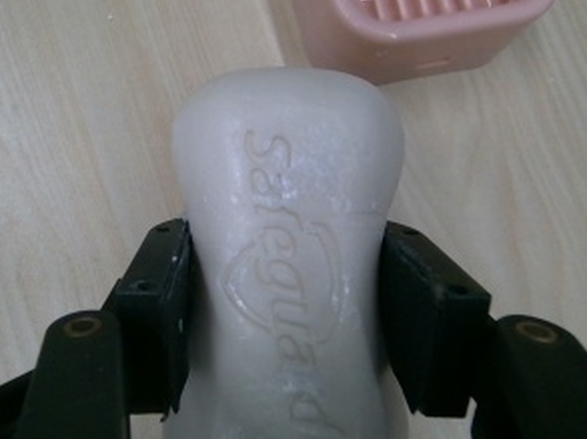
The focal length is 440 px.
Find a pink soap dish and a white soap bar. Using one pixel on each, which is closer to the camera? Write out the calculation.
Pink soap dish: pixel (389, 29), depth ≈ 14.3 cm
White soap bar: pixel (289, 133), depth ≈ 7.0 cm
Comparison: 7.0 < 14.3
Closer to the camera: white soap bar
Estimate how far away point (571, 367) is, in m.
0.056
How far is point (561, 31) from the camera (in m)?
0.185
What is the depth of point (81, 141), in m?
0.165
